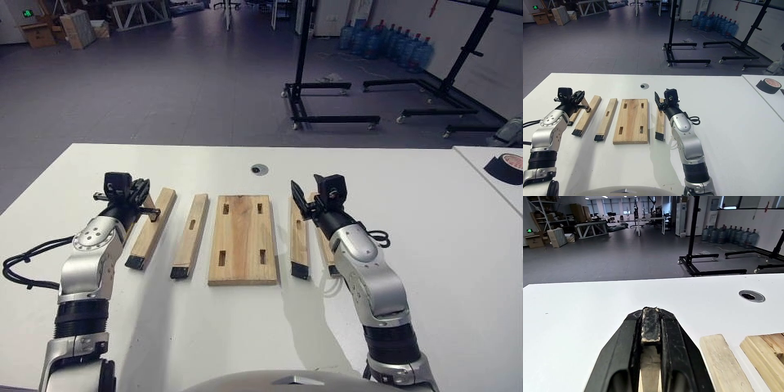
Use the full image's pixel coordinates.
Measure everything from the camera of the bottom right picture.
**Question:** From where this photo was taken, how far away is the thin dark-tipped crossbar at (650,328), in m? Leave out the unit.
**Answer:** 0.071

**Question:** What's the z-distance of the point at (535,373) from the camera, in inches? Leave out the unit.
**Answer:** 7.0

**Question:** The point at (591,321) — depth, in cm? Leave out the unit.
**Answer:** 25.6

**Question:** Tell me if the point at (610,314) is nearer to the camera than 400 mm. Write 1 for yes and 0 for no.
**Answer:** 1

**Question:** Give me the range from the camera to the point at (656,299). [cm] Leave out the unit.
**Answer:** 30.1

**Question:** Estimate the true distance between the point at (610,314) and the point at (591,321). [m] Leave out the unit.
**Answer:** 0.039

